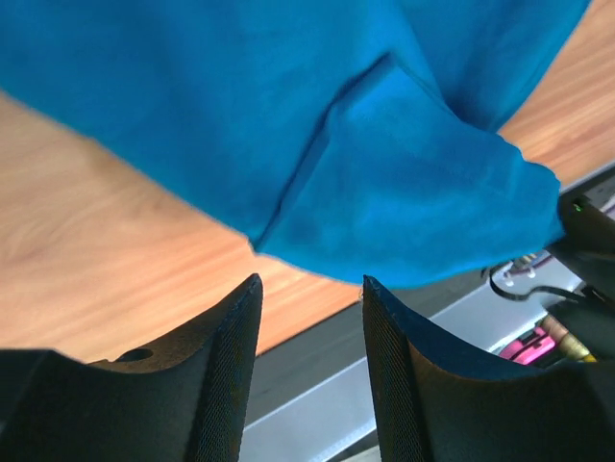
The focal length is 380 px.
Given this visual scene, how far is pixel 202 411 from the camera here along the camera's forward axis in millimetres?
71

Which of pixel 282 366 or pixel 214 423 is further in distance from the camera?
pixel 282 366

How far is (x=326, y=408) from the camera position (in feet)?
1.518

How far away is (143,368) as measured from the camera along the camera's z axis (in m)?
0.061

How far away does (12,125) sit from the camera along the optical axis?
0.107m

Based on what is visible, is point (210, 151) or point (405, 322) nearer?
point (405, 322)

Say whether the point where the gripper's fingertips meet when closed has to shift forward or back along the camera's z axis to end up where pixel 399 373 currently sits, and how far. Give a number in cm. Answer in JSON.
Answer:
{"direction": "back", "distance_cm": 6.2}

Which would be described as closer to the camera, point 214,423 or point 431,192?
point 214,423

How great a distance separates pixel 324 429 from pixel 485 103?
0.501m

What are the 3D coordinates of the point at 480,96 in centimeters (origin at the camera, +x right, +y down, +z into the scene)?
(8.0, -6.6, 17.9)

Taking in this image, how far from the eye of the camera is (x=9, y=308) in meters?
0.147

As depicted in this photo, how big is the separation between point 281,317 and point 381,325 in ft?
0.530

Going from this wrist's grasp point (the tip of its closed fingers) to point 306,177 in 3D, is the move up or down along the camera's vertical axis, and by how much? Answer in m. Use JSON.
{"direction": "up", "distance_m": 0.043}

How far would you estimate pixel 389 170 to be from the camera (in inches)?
6.22

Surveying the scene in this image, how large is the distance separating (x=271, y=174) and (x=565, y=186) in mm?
344

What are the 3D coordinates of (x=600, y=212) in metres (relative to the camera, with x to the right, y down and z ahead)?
(0.285, -0.021, 0.369)

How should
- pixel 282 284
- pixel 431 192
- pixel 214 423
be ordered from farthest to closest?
pixel 282 284 > pixel 431 192 > pixel 214 423

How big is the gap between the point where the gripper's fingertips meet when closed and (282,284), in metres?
0.088

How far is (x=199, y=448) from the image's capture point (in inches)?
2.75

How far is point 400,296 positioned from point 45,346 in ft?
0.856

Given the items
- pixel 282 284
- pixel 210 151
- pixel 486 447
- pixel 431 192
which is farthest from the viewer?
pixel 282 284

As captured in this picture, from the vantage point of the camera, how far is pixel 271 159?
146 millimetres

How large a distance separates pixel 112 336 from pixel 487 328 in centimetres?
60.0

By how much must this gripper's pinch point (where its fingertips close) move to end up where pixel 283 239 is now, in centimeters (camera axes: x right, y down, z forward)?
(-1.2, -1.8, 1.0)

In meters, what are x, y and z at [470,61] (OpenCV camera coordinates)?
(0.071, -0.078, 0.169)

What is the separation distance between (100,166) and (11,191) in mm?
27

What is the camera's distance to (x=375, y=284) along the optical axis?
137 mm
